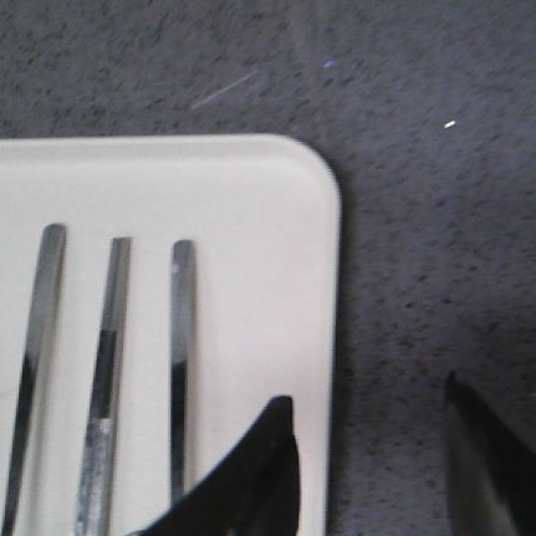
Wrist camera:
Camera's-eye view: which sideways move, left or right, would carry the gripper clear of the thin shiny metal handle at 44,307?

right

Looking through the wrist camera, on which side of the gripper would you find the thin shiny metal handle at 44,307: left or right?

left

